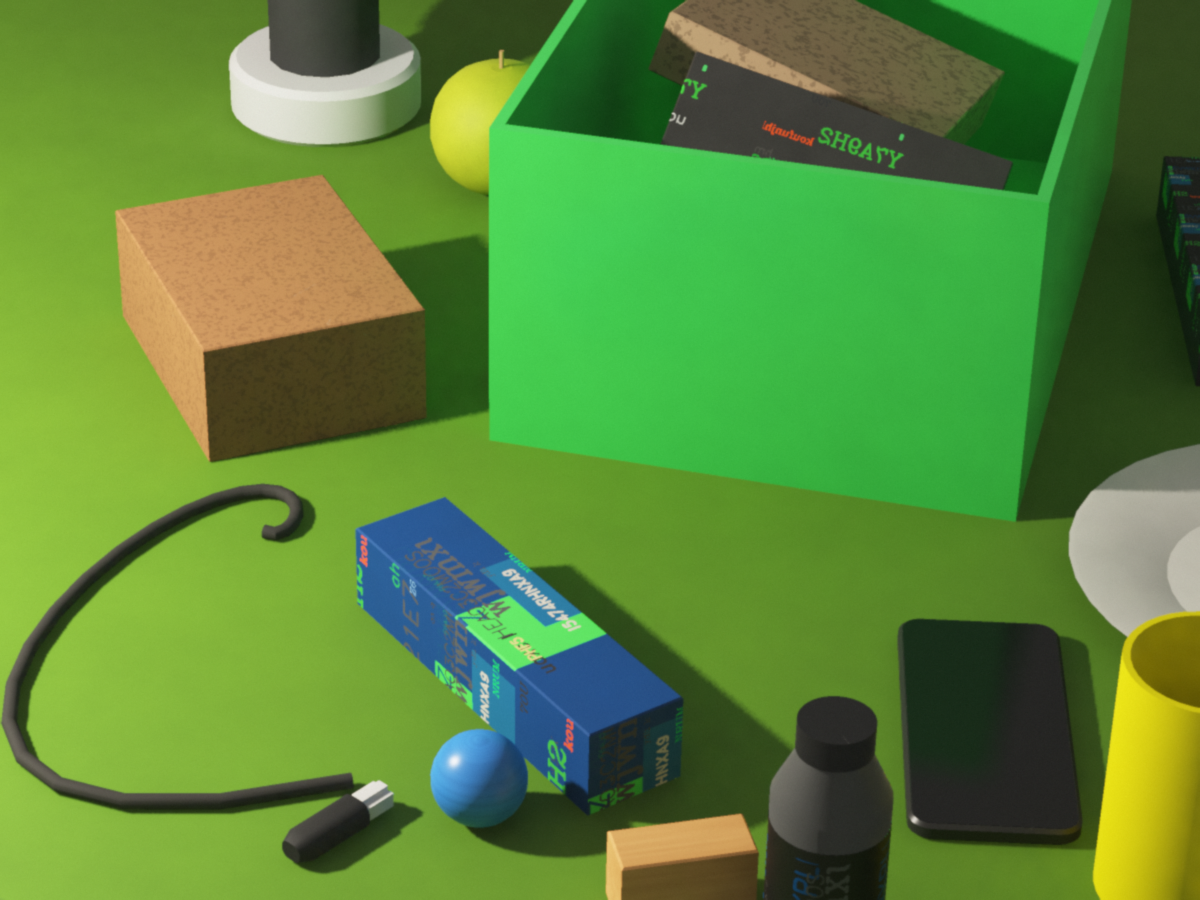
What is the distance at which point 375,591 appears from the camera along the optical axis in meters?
1.392

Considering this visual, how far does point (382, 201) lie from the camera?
1746mm

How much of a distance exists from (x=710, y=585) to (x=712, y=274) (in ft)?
0.477

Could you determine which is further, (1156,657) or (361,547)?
(361,547)

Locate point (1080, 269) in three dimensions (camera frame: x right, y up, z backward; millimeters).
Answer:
(255, 96, -1658)

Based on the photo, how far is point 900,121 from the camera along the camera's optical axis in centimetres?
156.5

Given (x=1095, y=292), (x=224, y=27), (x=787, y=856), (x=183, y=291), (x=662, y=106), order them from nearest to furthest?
(x=787, y=856) < (x=183, y=291) < (x=1095, y=292) < (x=662, y=106) < (x=224, y=27)

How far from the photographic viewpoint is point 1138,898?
1226 millimetres

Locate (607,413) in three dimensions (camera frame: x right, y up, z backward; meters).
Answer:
(0.004, 0.018, -1.508)

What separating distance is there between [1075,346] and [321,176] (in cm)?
40.3

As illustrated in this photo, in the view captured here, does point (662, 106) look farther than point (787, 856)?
Yes

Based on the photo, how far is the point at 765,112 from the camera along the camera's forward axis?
1509 mm

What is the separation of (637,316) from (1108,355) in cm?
28.2

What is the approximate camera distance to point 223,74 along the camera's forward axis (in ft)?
6.174

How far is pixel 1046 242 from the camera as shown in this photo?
4.620 feet

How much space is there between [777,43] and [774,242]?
19.9 cm

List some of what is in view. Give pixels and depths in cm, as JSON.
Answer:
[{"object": "box", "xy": [837, 58], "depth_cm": 161.0}]

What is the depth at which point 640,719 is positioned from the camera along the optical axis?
127.8 centimetres
